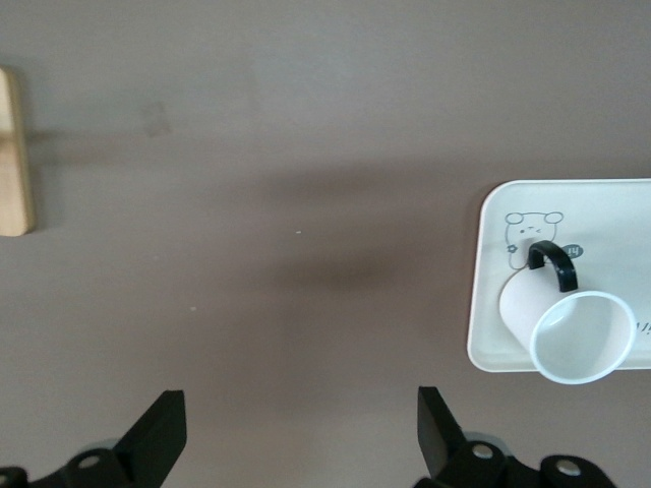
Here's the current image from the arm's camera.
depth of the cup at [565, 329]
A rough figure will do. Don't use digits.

Seventeen inches

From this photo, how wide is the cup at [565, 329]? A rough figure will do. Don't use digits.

Three inches

